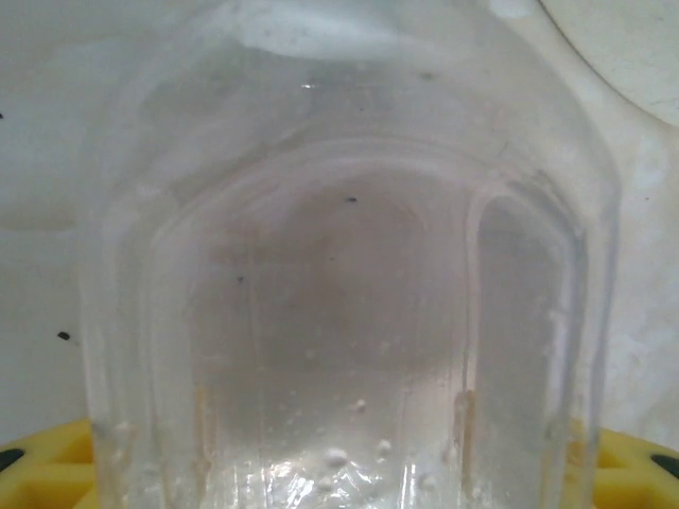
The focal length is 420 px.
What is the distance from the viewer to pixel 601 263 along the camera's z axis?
126mm

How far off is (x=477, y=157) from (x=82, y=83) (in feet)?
0.302

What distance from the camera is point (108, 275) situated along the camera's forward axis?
0.284 feet

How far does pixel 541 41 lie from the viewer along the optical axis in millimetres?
112

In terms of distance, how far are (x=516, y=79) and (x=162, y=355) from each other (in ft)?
0.368

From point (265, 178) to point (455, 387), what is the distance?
75 millimetres

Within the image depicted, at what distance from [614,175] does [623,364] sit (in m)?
0.060

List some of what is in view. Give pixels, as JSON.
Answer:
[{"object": "clear plastic bottle", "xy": [350, 297]}]

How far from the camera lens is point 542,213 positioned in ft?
0.389

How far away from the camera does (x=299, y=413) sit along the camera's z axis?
101 millimetres

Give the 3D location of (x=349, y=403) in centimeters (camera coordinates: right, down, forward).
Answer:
(0.4, 3.6, 10.4)

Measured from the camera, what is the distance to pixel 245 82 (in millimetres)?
91

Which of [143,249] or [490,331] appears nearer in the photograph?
[143,249]

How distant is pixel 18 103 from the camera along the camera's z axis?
0.078m

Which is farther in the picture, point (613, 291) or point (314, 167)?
point (613, 291)

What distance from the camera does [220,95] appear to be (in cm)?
8.9

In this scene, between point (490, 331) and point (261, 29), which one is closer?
point (261, 29)

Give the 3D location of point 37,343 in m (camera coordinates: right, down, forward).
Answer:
(-0.059, 0.017, 0.083)
